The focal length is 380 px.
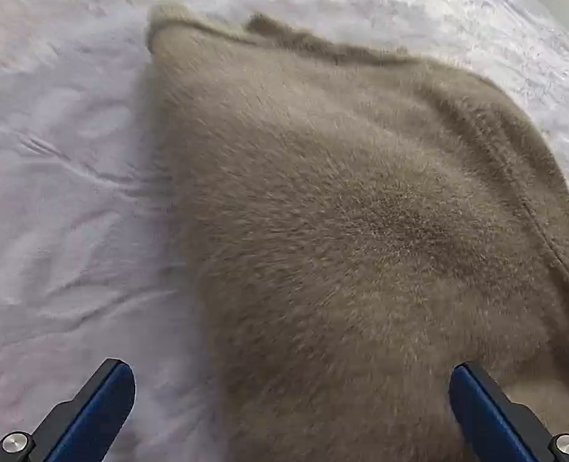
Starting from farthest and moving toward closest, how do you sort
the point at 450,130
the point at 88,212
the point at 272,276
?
the point at 450,130 → the point at 88,212 → the point at 272,276

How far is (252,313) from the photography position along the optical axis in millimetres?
108

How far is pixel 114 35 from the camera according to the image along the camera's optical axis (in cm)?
18.1

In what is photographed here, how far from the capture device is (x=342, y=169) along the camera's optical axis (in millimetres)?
131

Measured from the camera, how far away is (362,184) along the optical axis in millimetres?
130

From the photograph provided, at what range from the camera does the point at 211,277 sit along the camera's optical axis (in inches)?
4.55

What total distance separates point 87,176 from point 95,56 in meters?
0.08

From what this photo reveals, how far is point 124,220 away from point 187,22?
12.0 cm

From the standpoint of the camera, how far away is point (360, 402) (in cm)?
9.9

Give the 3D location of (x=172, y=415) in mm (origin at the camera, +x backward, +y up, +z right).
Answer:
(-111, -61, -38)

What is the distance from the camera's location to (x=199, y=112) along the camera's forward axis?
137 millimetres

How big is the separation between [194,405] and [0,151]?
14.4 cm

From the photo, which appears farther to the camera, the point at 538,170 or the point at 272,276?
the point at 538,170

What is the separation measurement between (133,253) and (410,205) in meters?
0.10

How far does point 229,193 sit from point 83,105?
10.4 centimetres

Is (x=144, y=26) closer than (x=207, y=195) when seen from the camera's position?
No

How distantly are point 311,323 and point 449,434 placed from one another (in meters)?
0.06

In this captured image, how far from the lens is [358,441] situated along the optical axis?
0.09 metres

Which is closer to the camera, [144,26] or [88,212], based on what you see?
[88,212]

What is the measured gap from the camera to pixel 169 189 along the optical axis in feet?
0.50

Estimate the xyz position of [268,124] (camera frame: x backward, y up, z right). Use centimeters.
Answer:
(-13.4, 3.9, -0.6)

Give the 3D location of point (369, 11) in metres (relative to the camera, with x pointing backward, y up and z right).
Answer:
(-0.289, 0.195, 0.074)

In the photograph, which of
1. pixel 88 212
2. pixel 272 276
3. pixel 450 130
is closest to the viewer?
pixel 272 276
